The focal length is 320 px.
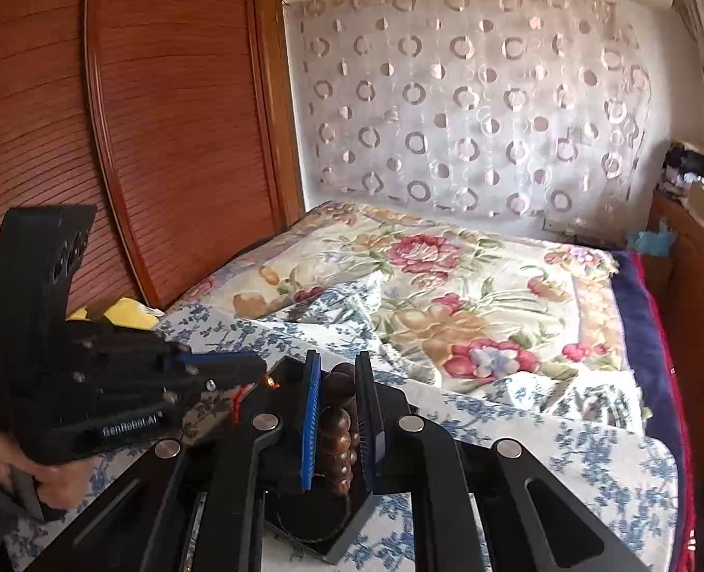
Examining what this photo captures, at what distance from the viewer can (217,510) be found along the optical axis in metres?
0.048

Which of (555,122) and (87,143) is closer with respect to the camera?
(87,143)

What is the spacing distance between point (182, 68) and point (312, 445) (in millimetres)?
1156

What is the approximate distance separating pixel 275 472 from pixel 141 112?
103.5cm

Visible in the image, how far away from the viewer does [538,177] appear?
5.201ft

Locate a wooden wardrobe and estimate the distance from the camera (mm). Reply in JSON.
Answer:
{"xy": [158, 141], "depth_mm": 778}

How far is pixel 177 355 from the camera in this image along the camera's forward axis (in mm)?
161

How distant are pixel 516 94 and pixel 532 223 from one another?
0.803m

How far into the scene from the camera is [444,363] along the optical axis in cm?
66.6

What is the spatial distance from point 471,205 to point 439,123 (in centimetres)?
55.5

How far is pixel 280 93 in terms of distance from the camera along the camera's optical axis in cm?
185.9

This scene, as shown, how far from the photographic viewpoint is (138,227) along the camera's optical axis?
0.792m

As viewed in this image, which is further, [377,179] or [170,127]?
[377,179]

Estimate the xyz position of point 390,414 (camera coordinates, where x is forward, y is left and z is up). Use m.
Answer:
(0.086, -0.011, -0.037)

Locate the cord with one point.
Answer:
[238,402]

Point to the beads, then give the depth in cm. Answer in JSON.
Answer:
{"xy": [340, 415], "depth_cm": 11.7}

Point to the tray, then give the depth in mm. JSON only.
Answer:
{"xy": [355, 523], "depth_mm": 157}

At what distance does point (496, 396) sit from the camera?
0.536 meters

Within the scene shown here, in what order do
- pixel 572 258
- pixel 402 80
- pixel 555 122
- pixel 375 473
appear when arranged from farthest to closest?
pixel 402 80 → pixel 555 122 → pixel 572 258 → pixel 375 473

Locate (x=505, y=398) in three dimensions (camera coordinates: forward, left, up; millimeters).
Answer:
(525, -292, -212)

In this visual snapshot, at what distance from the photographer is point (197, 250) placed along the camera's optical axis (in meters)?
1.031
